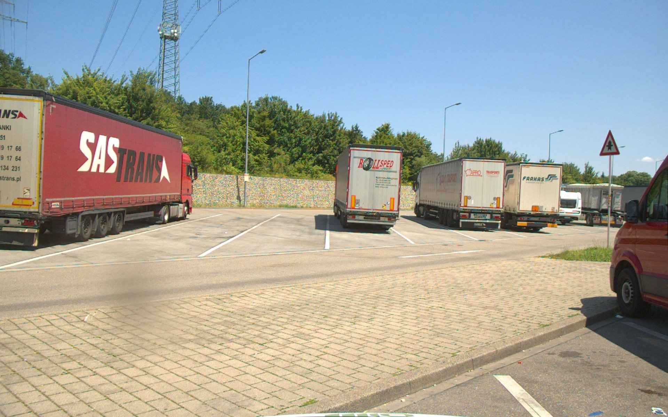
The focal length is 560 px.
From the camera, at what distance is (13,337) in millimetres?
5530

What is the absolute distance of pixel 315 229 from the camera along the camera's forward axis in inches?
1076

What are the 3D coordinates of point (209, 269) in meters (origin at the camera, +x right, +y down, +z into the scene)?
(-2.88, 1.35, 12.46)

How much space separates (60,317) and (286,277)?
524 centimetres

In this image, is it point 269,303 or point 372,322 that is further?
point 269,303

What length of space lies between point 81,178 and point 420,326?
44.6ft

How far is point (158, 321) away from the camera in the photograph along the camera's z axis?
21.0ft

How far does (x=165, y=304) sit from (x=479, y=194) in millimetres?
26928

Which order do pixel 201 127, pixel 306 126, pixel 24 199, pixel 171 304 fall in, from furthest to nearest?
pixel 306 126, pixel 201 127, pixel 24 199, pixel 171 304

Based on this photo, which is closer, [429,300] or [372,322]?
[372,322]

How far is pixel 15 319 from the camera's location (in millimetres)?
6133

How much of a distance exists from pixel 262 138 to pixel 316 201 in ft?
25.3

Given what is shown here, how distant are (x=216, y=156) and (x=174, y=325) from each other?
149 feet

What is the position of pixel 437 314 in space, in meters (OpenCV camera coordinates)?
(1.25, 1.34, 7.21)

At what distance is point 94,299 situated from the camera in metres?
8.20

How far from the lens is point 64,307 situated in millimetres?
7693

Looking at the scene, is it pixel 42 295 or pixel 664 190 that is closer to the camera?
pixel 664 190

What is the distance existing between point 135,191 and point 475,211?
61.7 feet

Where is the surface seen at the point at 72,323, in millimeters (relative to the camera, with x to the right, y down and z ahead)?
(-2949, 1243, 6200)

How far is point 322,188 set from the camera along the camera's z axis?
2192 inches

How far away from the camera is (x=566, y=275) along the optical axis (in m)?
11.6

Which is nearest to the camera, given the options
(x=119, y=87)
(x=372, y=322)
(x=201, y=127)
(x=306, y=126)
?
(x=372, y=322)

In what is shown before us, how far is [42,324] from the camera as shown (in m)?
6.06
